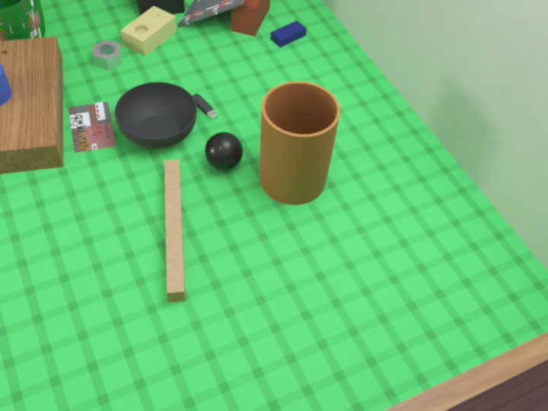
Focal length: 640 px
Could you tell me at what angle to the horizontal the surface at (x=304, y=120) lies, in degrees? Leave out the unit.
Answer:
89
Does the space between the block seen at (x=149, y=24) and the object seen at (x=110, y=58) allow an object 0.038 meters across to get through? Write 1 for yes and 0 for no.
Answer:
0
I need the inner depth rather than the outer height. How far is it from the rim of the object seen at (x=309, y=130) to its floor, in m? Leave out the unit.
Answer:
0.124
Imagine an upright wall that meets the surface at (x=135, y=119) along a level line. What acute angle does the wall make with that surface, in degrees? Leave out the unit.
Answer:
52
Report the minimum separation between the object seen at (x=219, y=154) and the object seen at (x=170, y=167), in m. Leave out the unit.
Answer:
0.033
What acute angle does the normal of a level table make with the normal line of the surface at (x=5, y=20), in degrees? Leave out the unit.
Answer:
89
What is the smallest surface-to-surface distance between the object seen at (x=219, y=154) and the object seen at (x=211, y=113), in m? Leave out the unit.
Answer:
0.057
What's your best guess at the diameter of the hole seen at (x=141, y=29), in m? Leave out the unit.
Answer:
0.020
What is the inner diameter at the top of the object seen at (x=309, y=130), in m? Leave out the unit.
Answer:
0.082
